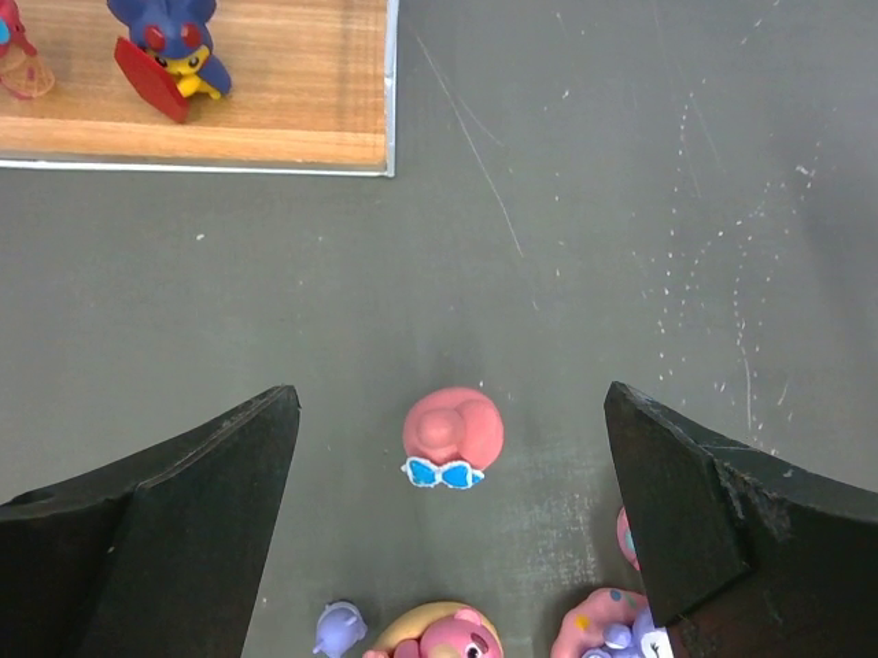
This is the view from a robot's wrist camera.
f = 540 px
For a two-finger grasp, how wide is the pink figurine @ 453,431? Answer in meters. 0.040 meters
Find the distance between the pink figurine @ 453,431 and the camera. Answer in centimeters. 20.4 centimeters
